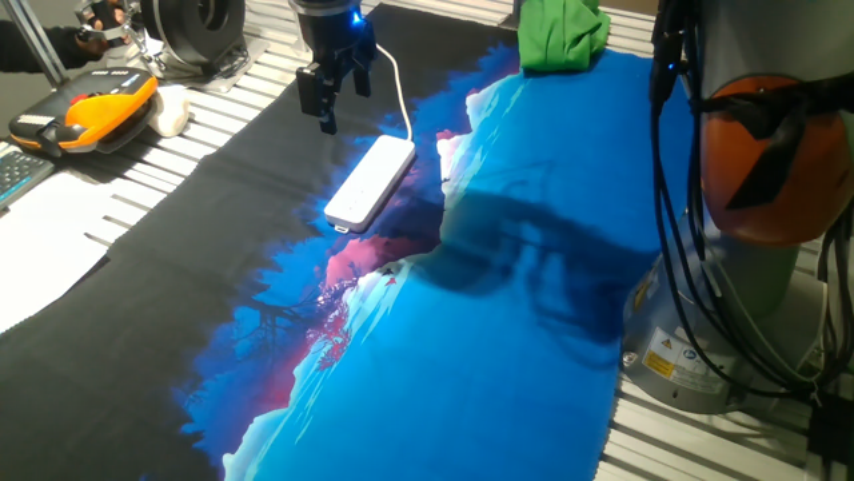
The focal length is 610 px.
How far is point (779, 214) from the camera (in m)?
0.482
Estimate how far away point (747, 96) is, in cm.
47.0
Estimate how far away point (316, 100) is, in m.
0.732
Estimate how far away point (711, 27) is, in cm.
48.4
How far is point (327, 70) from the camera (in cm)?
73.5
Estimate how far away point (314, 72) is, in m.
0.710
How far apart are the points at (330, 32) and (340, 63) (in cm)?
5.0
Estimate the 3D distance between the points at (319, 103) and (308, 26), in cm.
8.8
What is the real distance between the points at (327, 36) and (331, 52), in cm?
2.8
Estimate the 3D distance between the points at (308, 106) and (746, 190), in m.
0.492
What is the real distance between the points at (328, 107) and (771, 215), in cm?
50.2
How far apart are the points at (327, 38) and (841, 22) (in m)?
0.496
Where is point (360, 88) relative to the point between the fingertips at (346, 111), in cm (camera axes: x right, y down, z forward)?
1.8, -3.5, 1.9
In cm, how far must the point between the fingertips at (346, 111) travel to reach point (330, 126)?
5.1
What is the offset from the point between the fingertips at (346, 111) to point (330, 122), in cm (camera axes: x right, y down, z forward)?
-1.5, 2.3, -4.5
